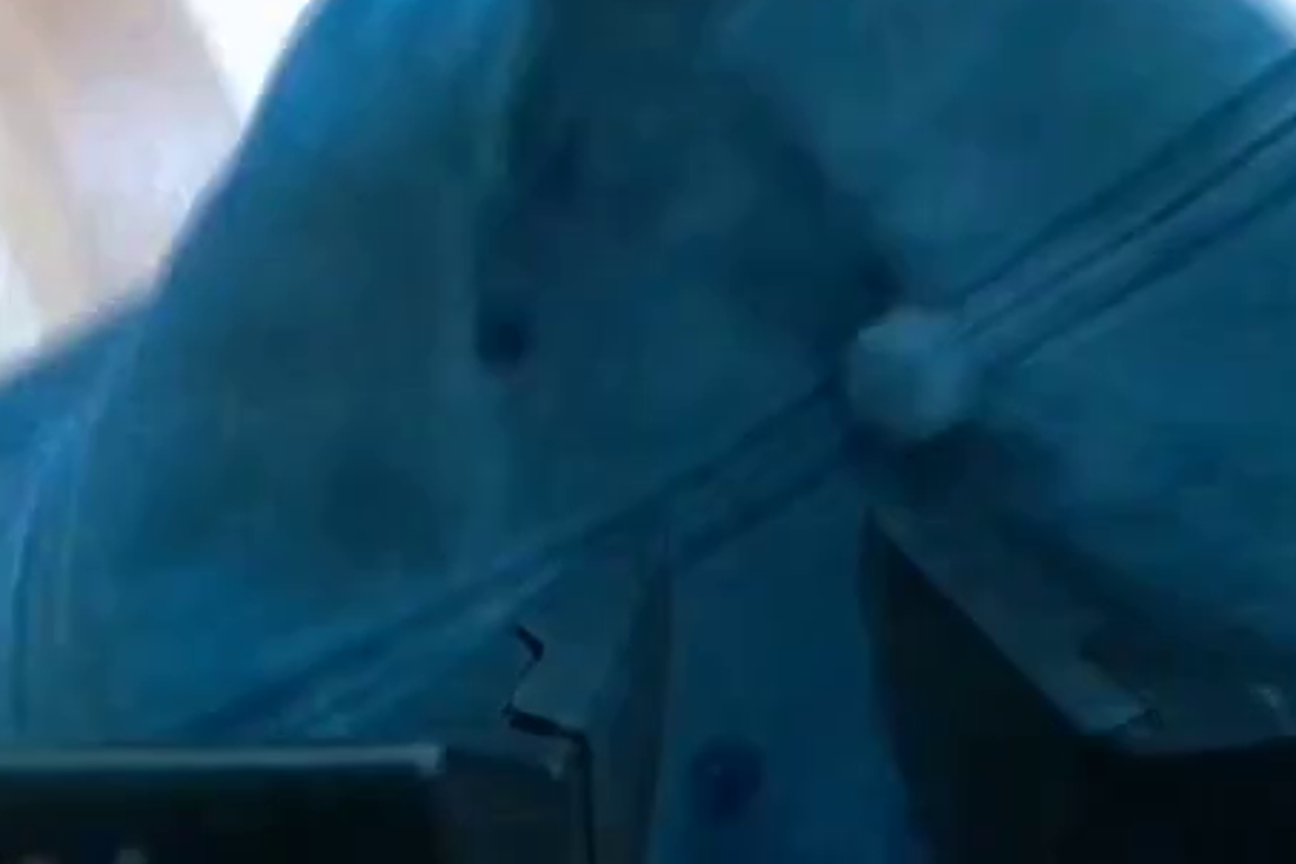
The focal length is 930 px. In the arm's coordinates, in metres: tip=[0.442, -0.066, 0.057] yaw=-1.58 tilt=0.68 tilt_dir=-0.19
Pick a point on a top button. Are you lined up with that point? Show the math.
Top button: at (911, 370)
Going straight down, the gripper lands at: (755, 548)
Error right in the picture ≈ 0.017 m
Error up in the picture ≈ 0.020 m
Picture right, in the arm's axes = (cos(yaw), sin(yaw)) = (cos(-1.58), sin(-1.58)) = (-0.009, -1.000)
Picture up, in the arm's axes = (-sin(yaw), cos(yaw)) = (1.000, -0.009)
Move = error right · picture right + error up · picture up = 0.017 · (-0.009, -1.000) + 0.020 · (1.000, -0.009) = (0.020, -0.017) m
New position = tip + move = (0.442, -0.066) + (0.020, -0.017) = (0.462, -0.083) m
Length of the move = √(0.020² + (-0.017)²) = 0.026 m
Lined up (within 0.02 m)? 0.026 ≥ 0.02, so no
